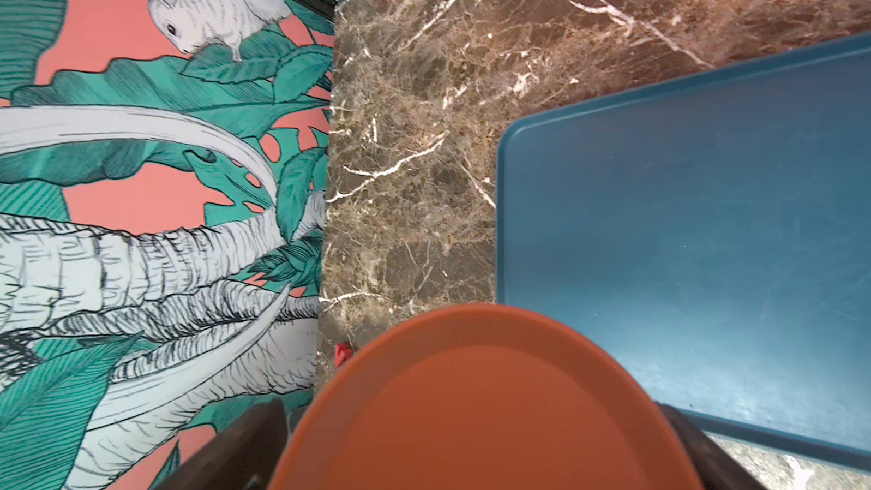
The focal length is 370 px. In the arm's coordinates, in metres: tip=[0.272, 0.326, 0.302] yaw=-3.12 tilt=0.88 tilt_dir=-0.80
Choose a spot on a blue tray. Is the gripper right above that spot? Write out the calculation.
Blue tray: pixel (745, 219)
Spot straight below the gripper: (464, 414)
Error right in the image ≈ 0.052 m
Error up in the image ≈ 0.067 m
Image right, in the arm's axes = (cos(yaw), sin(yaw)) = (cos(-3.12), sin(-3.12)) = (-1.000, -0.022)
Image up, in the arm's axes = (-sin(yaw), cos(yaw)) = (0.022, -1.000)
Move = error right × image right + error up × image up = 0.052 × (-1.000, -0.022) + 0.067 × (0.022, -1.000) = (-0.051, -0.068) m
Goal = tip + move = (0.272, 0.326) + (-0.051, -0.068) = (0.221, 0.258) m
Distance to move = √((-0.051)² + (-0.068)²) = 0.085 m
Lined up (within 0.02 m)? 0.085 ≥ 0.02, so no
